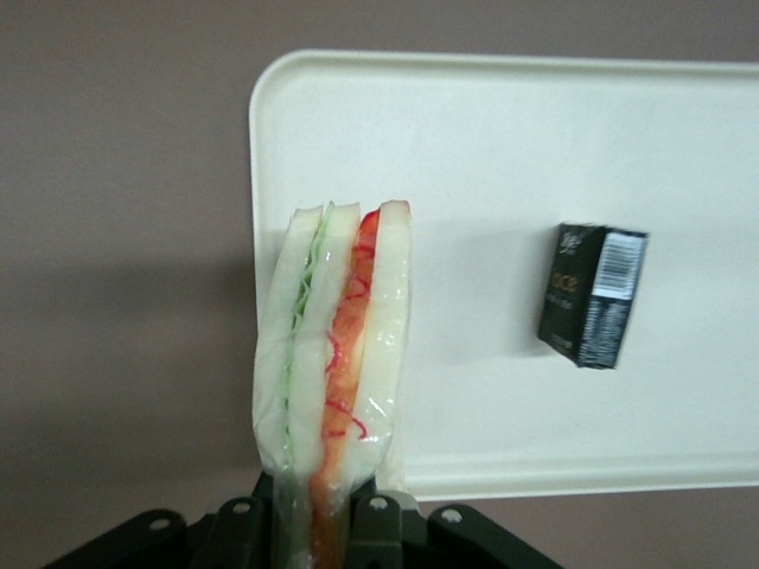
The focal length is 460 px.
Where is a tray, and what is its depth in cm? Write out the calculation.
Location: (502, 148)
Edge pixels: (504, 57), (504, 496)
Span in pixels = 496 − 57 = 439 px
Actual span ≈ 27.6 cm
Depth = focal length × actual span / span in pixels = 460 × 27.6 / 439 = 28.9 cm
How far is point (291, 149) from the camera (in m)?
0.26
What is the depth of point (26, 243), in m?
0.26
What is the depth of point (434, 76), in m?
0.26
